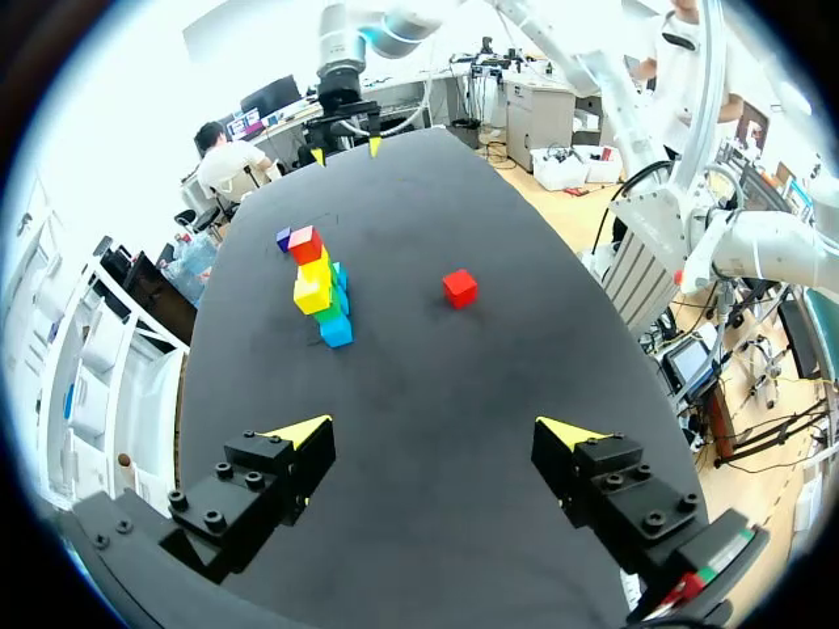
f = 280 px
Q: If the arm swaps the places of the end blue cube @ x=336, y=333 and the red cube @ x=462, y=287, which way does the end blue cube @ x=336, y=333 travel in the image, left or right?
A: right
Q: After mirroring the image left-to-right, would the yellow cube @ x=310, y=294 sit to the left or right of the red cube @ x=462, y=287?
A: right
